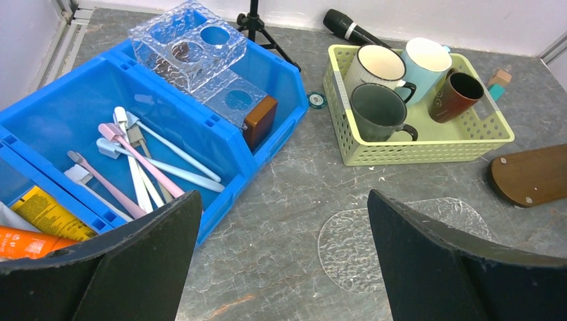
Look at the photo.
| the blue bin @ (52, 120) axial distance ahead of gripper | 17.5 cm |
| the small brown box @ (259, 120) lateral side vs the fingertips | Left |
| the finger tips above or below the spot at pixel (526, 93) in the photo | Below |
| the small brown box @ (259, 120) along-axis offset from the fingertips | 21.6 cm |
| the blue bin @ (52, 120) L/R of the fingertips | Left |
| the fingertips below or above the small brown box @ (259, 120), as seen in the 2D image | Below |
